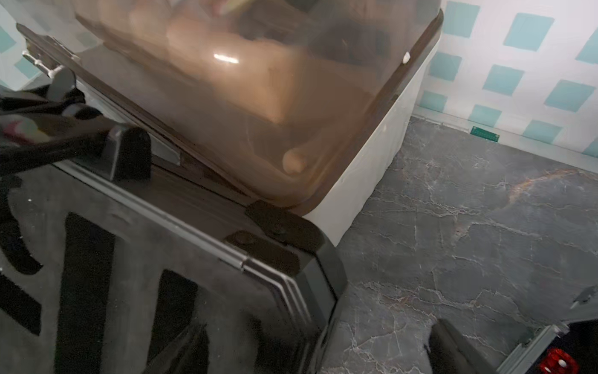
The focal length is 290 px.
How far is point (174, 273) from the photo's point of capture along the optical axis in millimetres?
102

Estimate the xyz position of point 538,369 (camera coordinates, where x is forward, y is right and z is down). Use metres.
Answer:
(0.191, 0.168, 0.119)

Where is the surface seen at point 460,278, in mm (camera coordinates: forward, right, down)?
(244, 142, 75)

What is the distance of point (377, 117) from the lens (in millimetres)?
165

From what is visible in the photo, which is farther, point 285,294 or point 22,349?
point 22,349

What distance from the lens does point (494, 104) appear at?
320 millimetres

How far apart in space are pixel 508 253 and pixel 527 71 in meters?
0.174

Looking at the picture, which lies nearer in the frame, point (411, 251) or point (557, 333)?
point (557, 333)

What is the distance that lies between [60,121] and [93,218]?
35 millimetres

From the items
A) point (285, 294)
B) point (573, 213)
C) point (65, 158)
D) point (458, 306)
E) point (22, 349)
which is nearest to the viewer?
point (285, 294)

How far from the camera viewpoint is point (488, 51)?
283mm

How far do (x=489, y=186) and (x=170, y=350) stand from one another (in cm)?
30.6

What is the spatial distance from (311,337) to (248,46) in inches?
3.42

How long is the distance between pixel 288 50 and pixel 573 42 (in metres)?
0.297

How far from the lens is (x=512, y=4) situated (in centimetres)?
24.4

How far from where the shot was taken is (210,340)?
0.101m

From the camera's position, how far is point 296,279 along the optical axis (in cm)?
8.3

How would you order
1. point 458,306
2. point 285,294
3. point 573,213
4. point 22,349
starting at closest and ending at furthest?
point 285,294 → point 22,349 → point 458,306 → point 573,213

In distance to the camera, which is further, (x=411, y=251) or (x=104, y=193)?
(x=411, y=251)

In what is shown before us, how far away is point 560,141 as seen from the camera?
311 millimetres

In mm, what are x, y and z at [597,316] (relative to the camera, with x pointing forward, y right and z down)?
(158, 175, 70)

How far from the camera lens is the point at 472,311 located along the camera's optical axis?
23.0cm

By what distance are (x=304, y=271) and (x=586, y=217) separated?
312 mm
